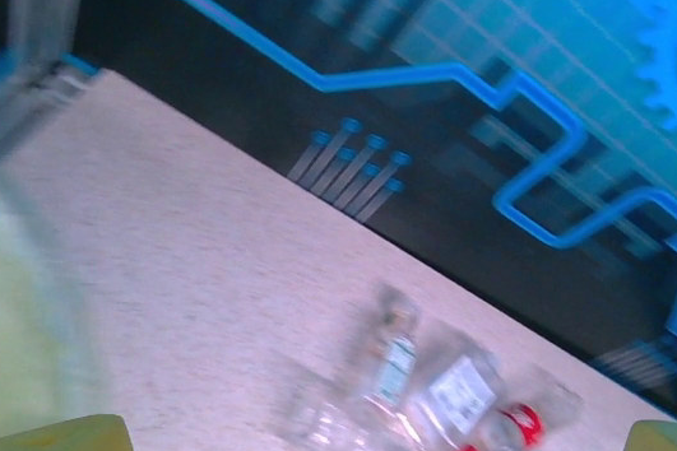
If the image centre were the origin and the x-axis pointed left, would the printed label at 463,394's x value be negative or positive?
negative
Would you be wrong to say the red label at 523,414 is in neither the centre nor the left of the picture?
no
